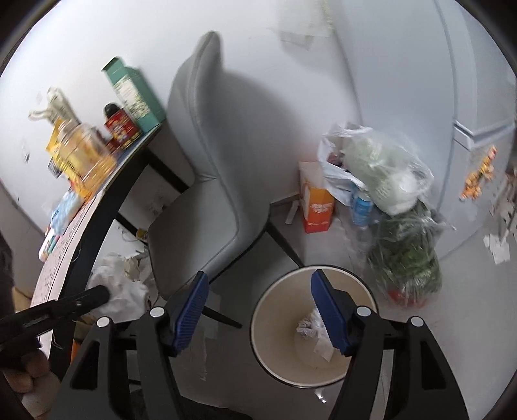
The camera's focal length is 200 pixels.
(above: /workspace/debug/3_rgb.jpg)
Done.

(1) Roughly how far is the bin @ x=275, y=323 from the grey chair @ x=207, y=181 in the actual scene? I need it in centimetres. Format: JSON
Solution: {"estimate_cm": 57.6}
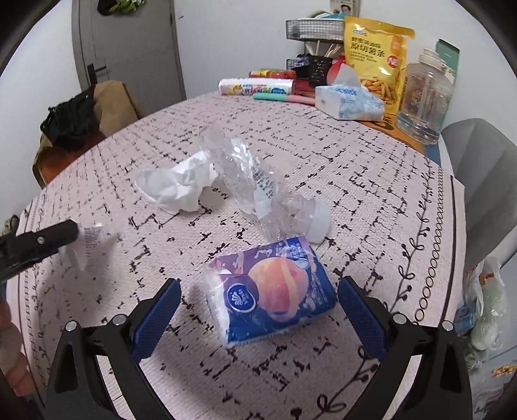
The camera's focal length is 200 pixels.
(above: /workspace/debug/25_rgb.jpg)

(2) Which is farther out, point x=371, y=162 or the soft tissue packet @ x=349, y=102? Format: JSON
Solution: {"estimate": "soft tissue packet @ x=349, y=102"}
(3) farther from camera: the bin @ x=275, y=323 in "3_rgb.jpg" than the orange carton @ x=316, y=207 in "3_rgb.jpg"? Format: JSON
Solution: {"estimate": false}
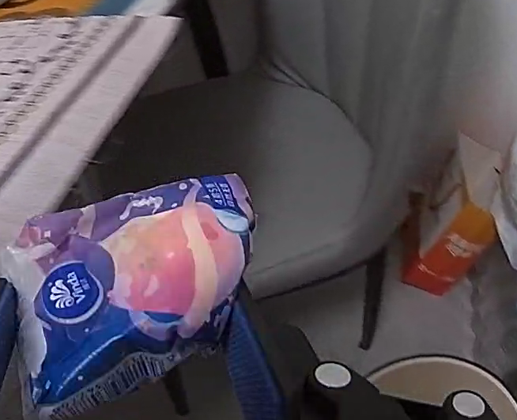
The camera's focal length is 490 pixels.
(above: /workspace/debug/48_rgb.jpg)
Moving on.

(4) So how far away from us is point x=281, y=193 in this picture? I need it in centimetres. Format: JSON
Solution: {"estimate_cm": 65.1}
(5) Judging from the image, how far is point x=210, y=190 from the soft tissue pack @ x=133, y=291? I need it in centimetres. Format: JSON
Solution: {"estimate_cm": 3.6}
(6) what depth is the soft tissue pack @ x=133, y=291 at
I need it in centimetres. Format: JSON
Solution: {"estimate_cm": 10.3}
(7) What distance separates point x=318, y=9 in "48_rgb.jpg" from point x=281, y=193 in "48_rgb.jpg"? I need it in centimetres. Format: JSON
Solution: {"estimate_cm": 30.8}
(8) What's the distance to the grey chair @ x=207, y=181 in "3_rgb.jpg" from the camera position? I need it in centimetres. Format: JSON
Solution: {"estimate_cm": 75.6}
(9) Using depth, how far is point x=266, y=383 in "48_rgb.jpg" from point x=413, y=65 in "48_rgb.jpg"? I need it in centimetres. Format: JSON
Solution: {"estimate_cm": 42.5}
